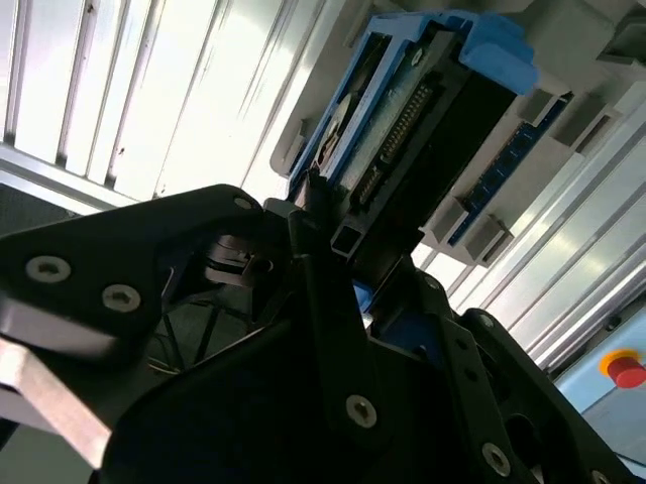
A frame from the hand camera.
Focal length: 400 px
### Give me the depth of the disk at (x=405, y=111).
~11.0 cm.

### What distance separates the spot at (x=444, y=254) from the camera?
~36.8 cm.

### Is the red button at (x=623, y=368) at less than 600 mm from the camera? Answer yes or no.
Yes.

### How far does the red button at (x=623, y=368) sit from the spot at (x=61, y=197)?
~52.6 cm.

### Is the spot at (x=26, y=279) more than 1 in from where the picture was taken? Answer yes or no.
Yes.

